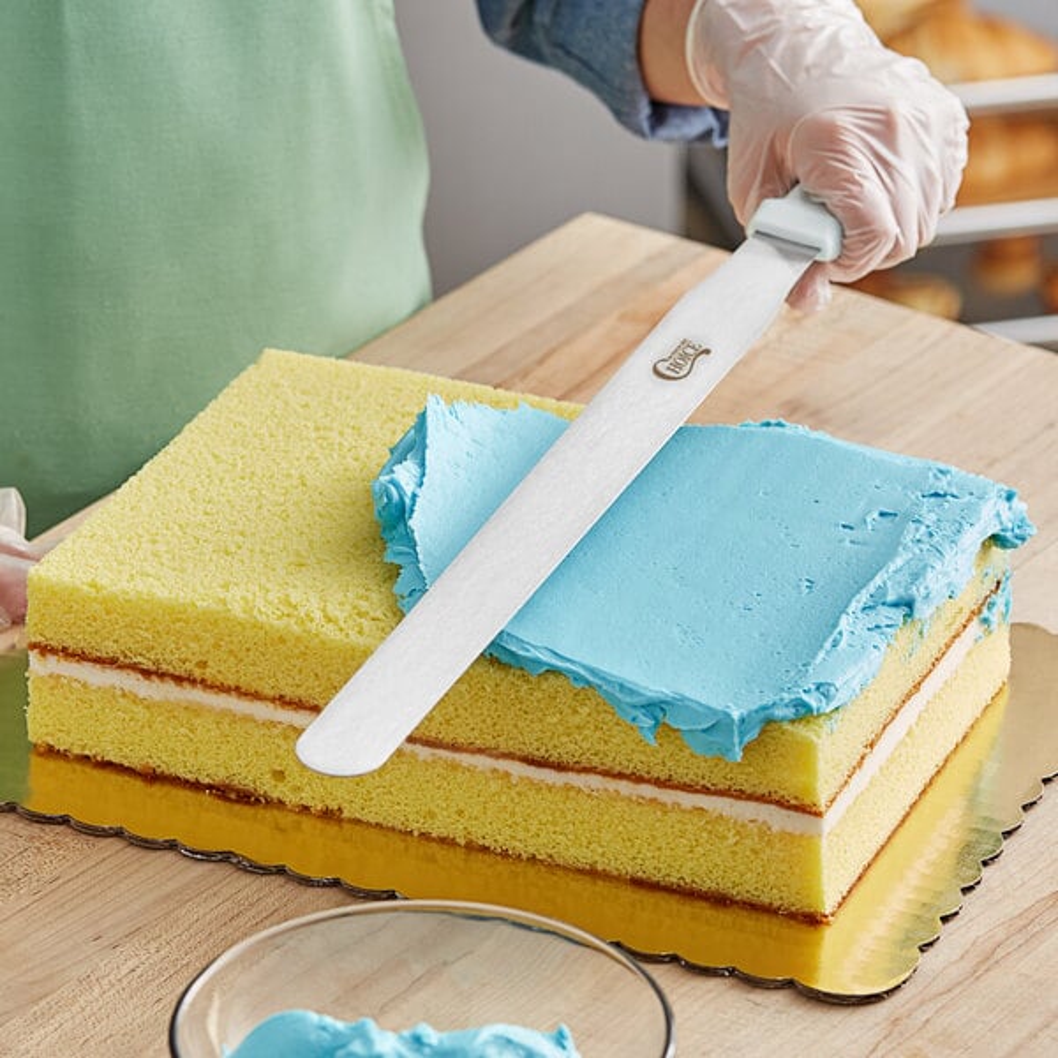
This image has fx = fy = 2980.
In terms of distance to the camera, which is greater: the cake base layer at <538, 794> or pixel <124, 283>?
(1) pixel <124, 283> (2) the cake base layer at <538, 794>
(1) pixel <124, 283>
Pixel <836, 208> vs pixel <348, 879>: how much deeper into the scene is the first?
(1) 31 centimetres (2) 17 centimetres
(2) 17 centimetres
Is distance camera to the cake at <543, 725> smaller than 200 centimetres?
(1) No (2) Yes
(2) Yes
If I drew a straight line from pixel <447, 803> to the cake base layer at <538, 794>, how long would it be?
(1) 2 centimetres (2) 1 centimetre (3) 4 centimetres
(3) 4 centimetres
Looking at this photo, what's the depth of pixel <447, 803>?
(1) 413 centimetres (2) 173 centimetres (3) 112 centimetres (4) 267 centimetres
(3) 112 centimetres
